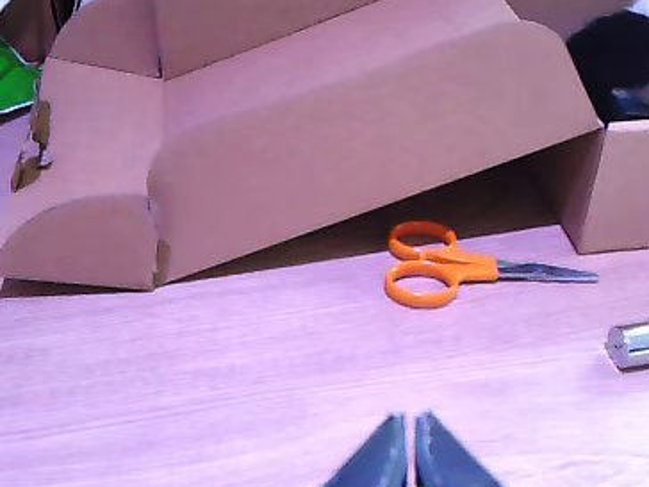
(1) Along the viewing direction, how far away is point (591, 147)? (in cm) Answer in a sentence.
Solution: Point (591, 147) appears at a camera distance of 34.4 centimeters.
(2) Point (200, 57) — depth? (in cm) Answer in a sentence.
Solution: Measured from the camera, point (200, 57) is 49.9 centimeters away.
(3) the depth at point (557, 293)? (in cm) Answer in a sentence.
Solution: In this image, the depth of point (557, 293) is roughly 34.9 centimeters.
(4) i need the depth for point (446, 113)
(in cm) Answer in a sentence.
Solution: The distance between the camera and point (446, 113) comes out to 32.4 centimeters.
